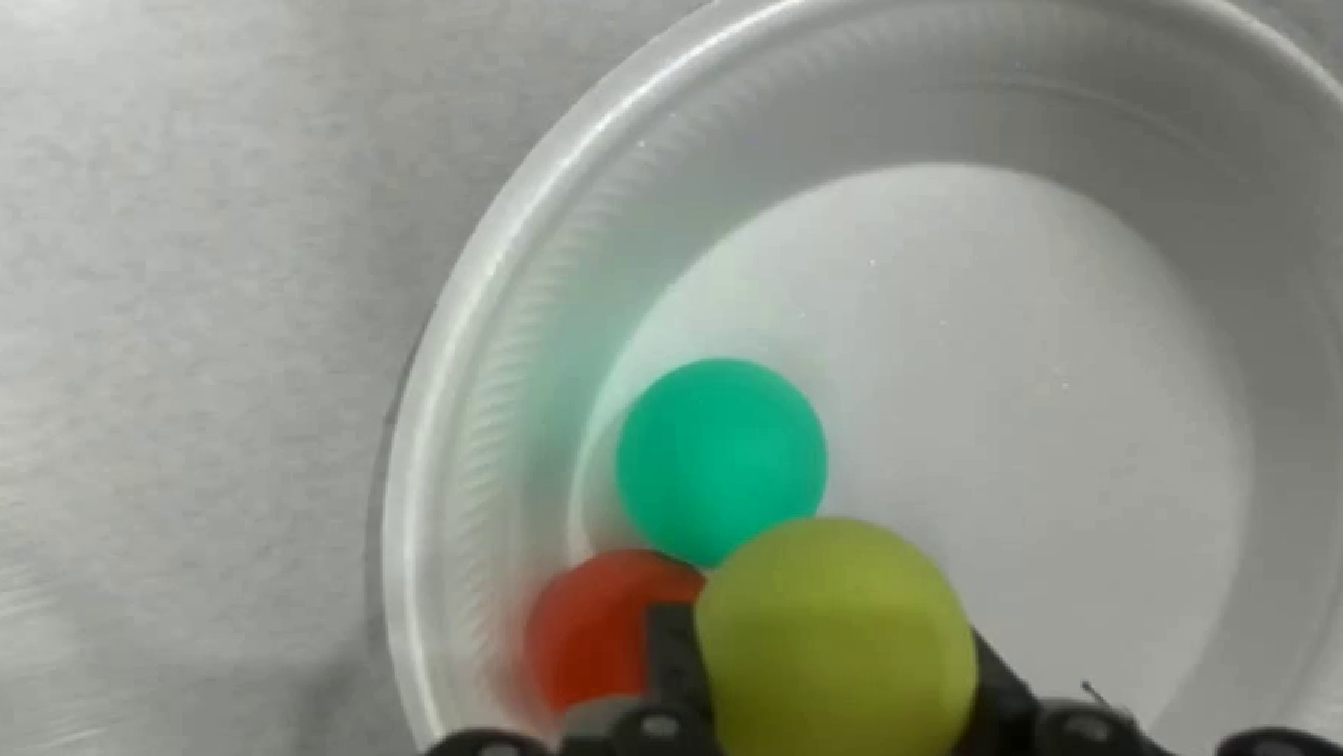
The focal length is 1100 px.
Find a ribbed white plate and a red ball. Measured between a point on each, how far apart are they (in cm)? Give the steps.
Ribbed white plate: pixel (1041, 211), depth ≈ 22.5 cm
Red ball: pixel (586, 665), depth ≈ 20.9 cm
Gap in the image plane ≈ 13.0 cm
Depth gap = 22.5 - 20.9 = 1.6 cm
Total distance = √(gap in the image plane² + depth gap²) = √(13.0² + 1.6²) = 13.1 cm
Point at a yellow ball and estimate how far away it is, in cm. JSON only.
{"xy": [834, 627], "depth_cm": 15.1}
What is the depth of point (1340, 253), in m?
0.22
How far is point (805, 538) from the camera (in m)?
0.16
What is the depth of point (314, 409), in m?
0.22
